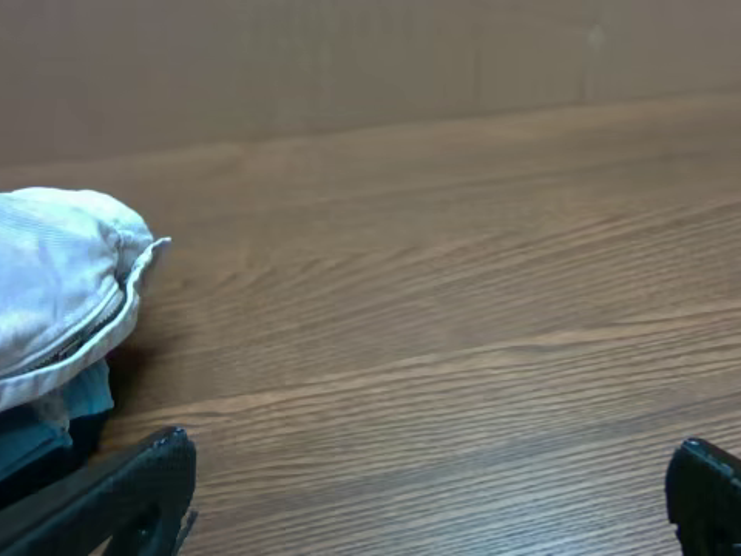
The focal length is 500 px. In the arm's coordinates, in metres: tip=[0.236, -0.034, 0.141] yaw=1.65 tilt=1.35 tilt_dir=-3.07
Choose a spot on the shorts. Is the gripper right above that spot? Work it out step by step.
Shorts: pixel (23, 294)
Going straight down, the gripper lands: below the picture
Error right in the picture ~ -0.155 m
Error up in the picture ~ 0.090 m
Picture right, in the arm's axes = (cos(yaw), sin(yaw)) = (cos(1.65), sin(1.65)) = (-0.079, 0.997)
Picture up, in the arm's axes = (-sin(yaw), cos(yaw)) = (-0.997, -0.079)
Move = error right * picture right + error up * picture up = -0.155 * (-0.079, 0.997) + 0.090 * (-0.997, -0.079) = (-0.077, -0.162) m
Target = tip + move = (0.236, -0.034) + (-0.077, -0.162) = (0.159, -0.196) m
Length of the move = sqrt((-0.077)**2 + (-0.162)**2) = 0.179 m
Lined up (within 0.02 m)? 0.179 >= 0.02, so no
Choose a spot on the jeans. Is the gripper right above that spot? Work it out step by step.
Jeans: pixel (10, 440)
Going straight down, the gripper lands: below the picture
Error right in the picture ~ -0.181 m
Error up in the picture ~ 0.069 m
Picture right, in the arm's axes = (cos(yaw), sin(yaw)) = (cos(1.65), sin(1.65)) = (-0.079, 0.997)
Picture up, in the arm's axes = (-sin(yaw), cos(yaw)) = (-0.997, -0.079)
Move = error right * picture right + error up * picture up = -0.181 * (-0.079, 0.997) + 0.069 * (-0.997, -0.079) = (-0.054, -0.186) m
Target = tip + move = (0.236, -0.034) + (-0.054, -0.186) = (0.182, -0.220) m
Length of the move = sqrt((-0.054)**2 + (-0.186)**2) = 0.194 m
Lined up (within 0.02 m)? 0.194 >= 0.02, so no
